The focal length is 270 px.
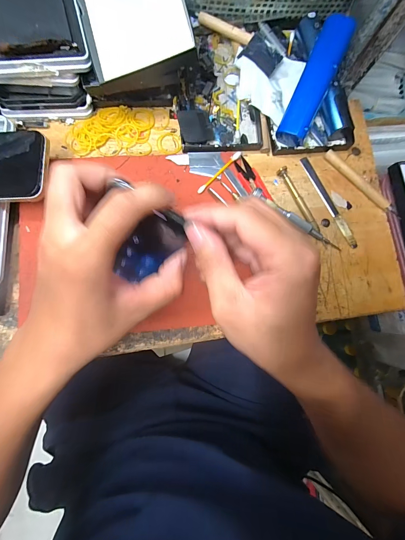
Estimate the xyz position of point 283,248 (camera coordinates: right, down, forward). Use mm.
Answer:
(47, -13, 159)

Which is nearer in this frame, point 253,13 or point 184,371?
point 253,13

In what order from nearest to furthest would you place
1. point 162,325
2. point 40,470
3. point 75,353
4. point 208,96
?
1. point 75,353
2. point 162,325
3. point 208,96
4. point 40,470

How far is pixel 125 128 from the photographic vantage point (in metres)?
0.324

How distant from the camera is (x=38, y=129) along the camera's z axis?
1.040 ft

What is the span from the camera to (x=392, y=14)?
26.8 centimetres

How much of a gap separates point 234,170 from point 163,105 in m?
0.120

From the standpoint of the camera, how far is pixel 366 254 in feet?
1.097

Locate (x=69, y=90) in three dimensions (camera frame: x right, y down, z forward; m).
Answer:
(-0.149, -0.201, 0.303)

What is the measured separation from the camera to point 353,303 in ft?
1.060

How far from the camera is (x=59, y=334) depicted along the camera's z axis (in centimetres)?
17.9

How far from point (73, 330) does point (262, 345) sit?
12.4 centimetres

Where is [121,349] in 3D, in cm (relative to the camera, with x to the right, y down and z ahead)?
(-8.8, 8.6, 29.4)

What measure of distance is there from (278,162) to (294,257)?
228mm

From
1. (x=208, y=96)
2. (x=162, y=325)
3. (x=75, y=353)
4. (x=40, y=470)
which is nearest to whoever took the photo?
(x=75, y=353)

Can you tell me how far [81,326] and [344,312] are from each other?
0.286m

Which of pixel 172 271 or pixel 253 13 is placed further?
pixel 253 13

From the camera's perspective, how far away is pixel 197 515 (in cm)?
25.1

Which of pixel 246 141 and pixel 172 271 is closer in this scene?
pixel 172 271

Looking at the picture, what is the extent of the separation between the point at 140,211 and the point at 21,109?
0.262 meters

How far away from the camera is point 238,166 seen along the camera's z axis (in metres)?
0.330

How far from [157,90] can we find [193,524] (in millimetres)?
456

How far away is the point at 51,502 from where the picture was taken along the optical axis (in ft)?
1.328
